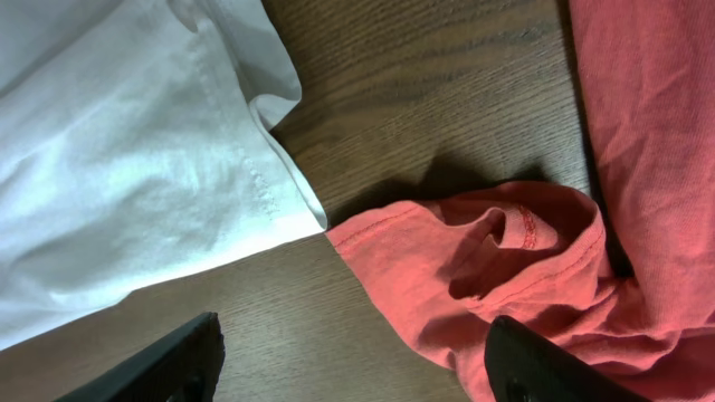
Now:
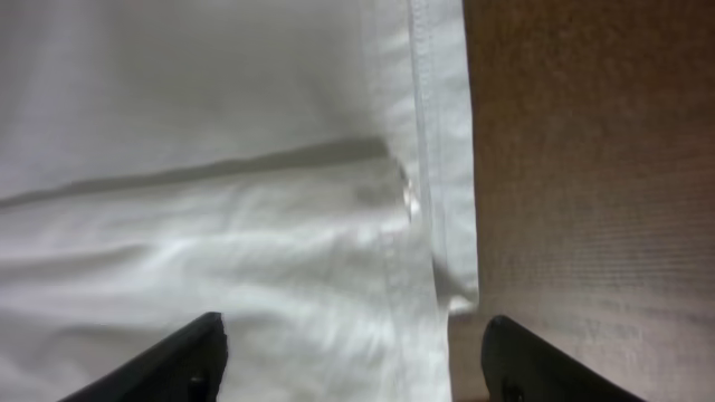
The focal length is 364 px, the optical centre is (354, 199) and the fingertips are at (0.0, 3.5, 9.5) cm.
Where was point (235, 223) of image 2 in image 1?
[73, 104]
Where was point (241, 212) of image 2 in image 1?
[72, 91]
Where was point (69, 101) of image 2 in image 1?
out of view
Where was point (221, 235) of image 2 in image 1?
[71, 121]
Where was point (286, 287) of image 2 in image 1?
[142, 148]
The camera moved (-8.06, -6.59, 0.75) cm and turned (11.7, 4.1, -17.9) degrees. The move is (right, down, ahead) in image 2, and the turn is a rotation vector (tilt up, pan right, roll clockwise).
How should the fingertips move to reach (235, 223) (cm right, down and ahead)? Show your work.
Same point in image 1: (73, 104)
Lens distortion: small
With the camera's turn undone = (73, 104) rotated by (-11.7, -4.1, 17.9) degrees = (79, 92)
Parallax in x = 79 - 235 = -156 px
Pixels from centre = 79 - 354 = -275 px
Depth = (focal length * move right - pixels from centre * move ahead) / parallax = (364 * (-8.06) - (-275) * 0.75) / (-156) = (-2933.84 - (-206.25)) / (-156) = -2727.59 / (-156) = 17.5 cm
Right of the camera = (x - centre x) * depth / focal length = (235 - 354) * 17.5 / 364 = -5.7 cm
Down from the camera = (y - centre y) * depth / focal length = (223 - 199) * 17.5 / 364 = 1.2 cm
From the fingertips = (right, down, depth) - fingertips = (-5.7, 1.2, 17.5) - (0.0, 3.5, 9.5) = (-5.7, -2.3, 8.0) cm
Would the fingertips close on that exact spot? no
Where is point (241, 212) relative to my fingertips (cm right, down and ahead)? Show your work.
Same point in image 1: (72, 91)
Lens distortion: small
With the camera's turn undone = (72, 91) rotated by (-11.7, -4.1, 17.9) degrees = (84, 80)
Parallax in x = 84 - 241 = -157 px
Pixels from centre = 84 - 354 = -270 px
Depth = (focal length * move right - pixels from centre * move ahead) / parallax = (364 * (-8.06) - (-270) * 0.75) / (-157) = (-2933.84 - (-202.5)) / (-157) = -2731.34 / (-157) = 17.4 cm
Right of the camera = (x - centre x) * depth / focal length = (241 - 354) * 17.4 / 364 = -5.4 cm
Down from the camera = (y - centre y) * depth / focal length = (212 - 199) * 17.4 / 364 = 0.6 cm
From the fingertips = (right, down, depth) - fingertips = (-5.4, 0.6, 17.4) - (0.0, 3.5, 9.5) = (-5.4, -2.9, 7.9) cm
Would the fingertips close on that exact spot? no
